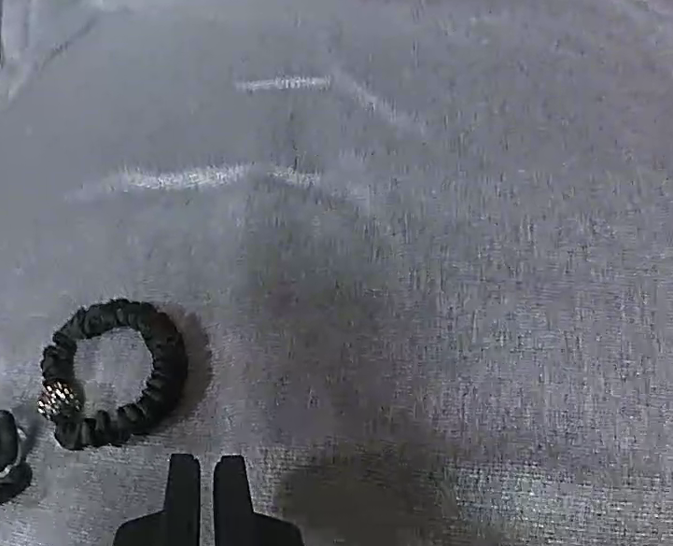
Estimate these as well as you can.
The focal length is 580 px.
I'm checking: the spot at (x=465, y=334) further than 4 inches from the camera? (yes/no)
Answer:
yes
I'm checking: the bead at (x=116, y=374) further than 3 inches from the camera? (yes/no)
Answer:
yes
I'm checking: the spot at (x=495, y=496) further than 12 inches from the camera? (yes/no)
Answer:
no
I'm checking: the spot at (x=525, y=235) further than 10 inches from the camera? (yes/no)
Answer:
no
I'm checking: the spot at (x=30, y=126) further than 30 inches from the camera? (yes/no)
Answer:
no
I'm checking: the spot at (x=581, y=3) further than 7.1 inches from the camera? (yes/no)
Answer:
yes
